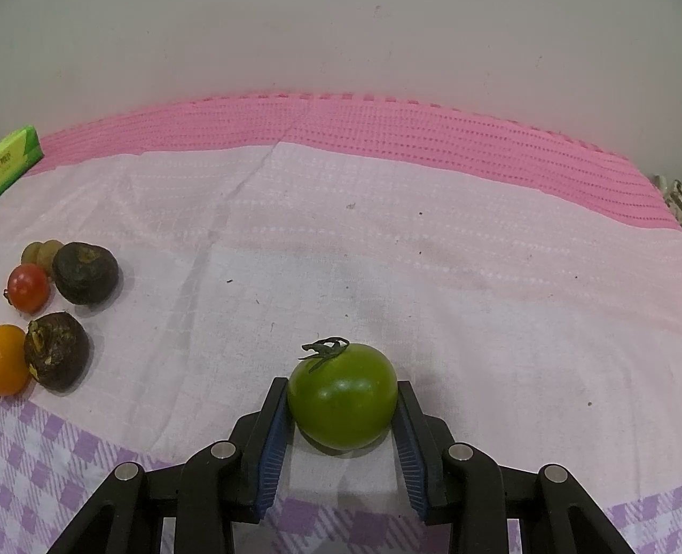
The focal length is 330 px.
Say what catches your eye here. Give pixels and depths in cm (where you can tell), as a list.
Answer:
- green tomato [343,402]: 9.4 cm
- small red tomato [28,287]

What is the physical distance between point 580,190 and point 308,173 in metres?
0.264

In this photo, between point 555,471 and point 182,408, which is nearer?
point 555,471

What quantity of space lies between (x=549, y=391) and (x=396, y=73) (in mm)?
359

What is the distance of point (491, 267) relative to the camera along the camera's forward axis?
0.574 ft

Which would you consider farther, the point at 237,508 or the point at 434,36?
the point at 434,36

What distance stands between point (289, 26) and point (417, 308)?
13.95 inches

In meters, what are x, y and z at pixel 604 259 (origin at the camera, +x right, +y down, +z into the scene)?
(0.199, -0.018, 0.190)

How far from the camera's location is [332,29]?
299mm

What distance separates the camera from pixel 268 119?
305 mm

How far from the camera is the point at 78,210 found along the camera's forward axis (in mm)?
210

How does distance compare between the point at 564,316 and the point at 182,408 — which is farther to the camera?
the point at 564,316

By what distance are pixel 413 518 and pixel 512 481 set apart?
0.046m

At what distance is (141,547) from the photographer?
0.137 ft

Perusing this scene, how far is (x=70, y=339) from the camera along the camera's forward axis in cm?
11.4

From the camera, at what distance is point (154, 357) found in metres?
0.129

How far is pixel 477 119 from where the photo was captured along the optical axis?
325mm

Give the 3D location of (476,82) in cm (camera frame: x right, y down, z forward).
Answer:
(16.0, -23.5, 31.9)
